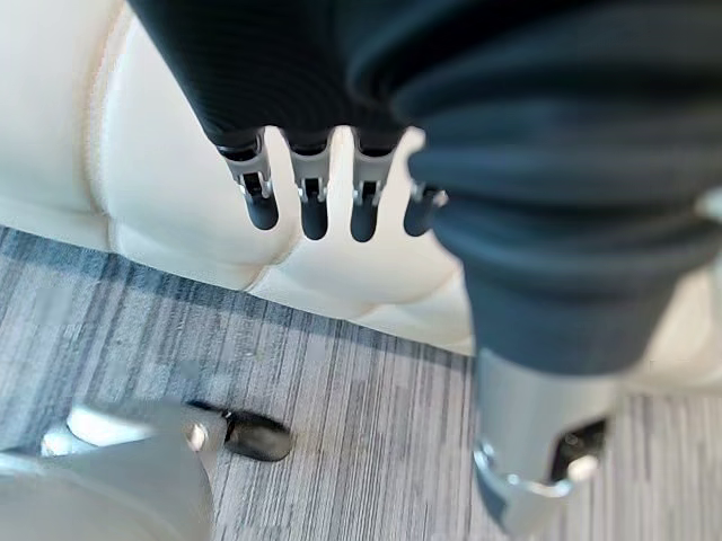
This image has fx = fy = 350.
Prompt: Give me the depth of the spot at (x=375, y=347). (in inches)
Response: I'd estimate 29.5 in.

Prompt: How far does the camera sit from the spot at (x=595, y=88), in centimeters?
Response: Around 4.3 cm.

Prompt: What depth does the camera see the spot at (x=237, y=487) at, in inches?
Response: I'd say 23.3 in.

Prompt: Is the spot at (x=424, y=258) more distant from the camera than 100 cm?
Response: no

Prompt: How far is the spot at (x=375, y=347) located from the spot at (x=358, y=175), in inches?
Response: I get 24.3 in.

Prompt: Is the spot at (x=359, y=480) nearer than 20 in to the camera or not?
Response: no

